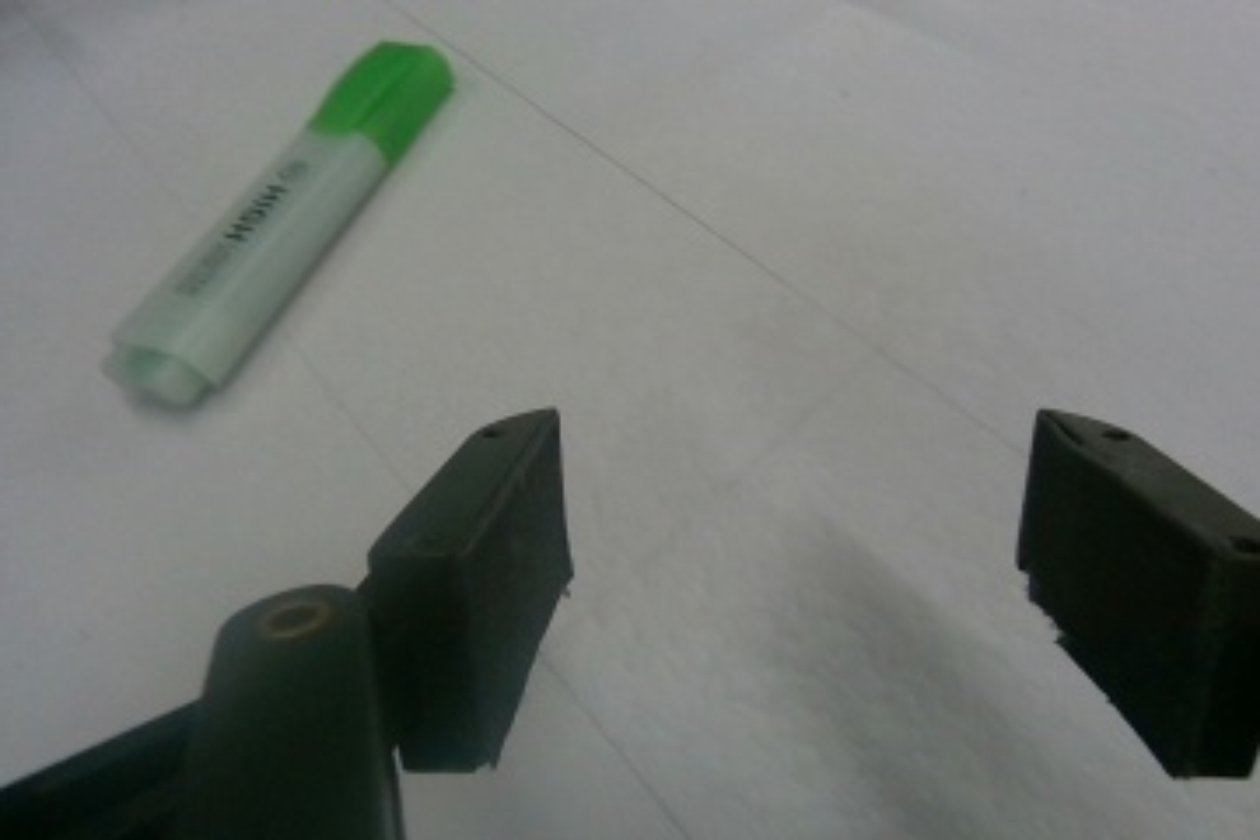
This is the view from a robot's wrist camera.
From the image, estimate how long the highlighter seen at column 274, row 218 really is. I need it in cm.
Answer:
Roughly 12.1 cm.
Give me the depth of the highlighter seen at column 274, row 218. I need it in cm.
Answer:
Roughly 18.5 cm.
